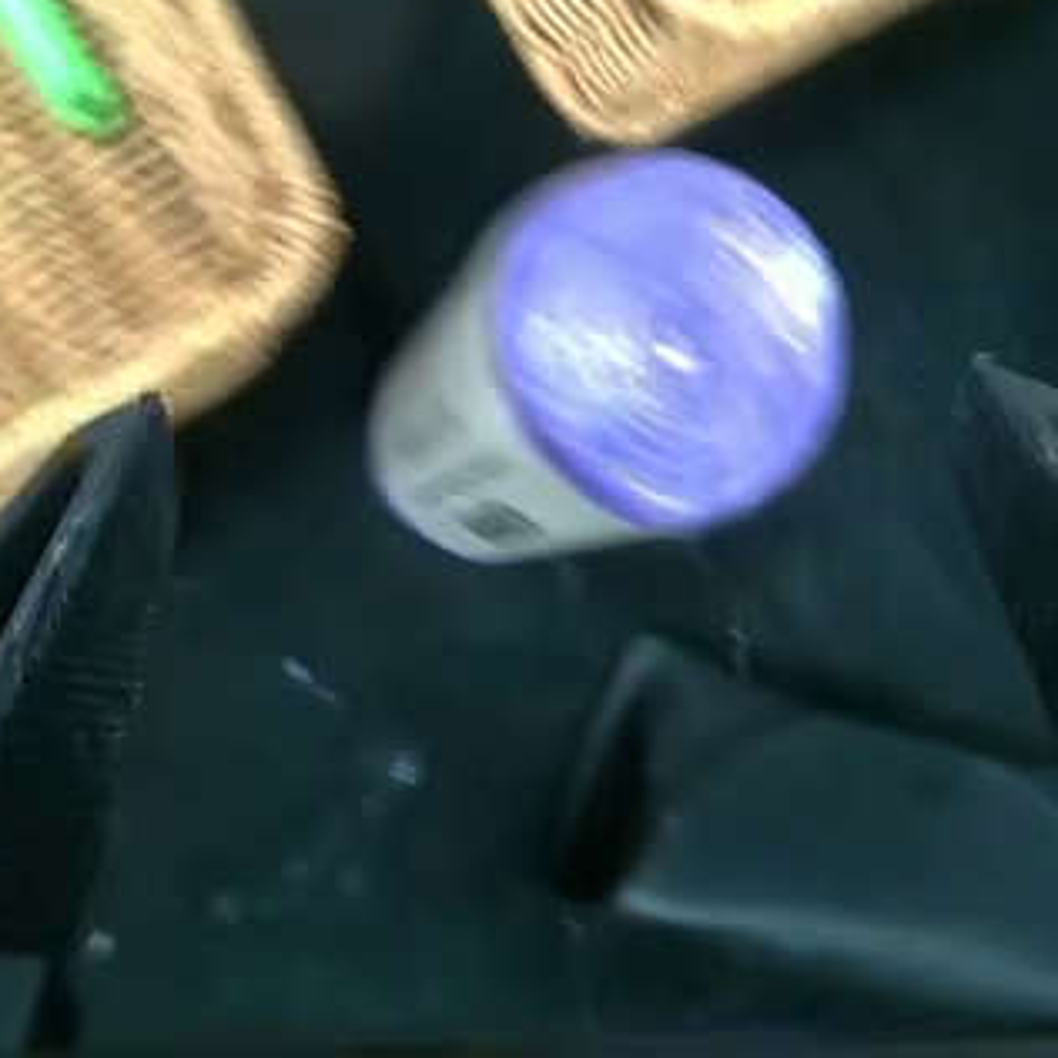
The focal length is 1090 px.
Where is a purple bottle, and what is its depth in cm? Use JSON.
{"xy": [611, 400], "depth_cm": 17.6}
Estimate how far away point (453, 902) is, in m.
0.267
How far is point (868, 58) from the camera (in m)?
0.342
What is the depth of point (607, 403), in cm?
17.6
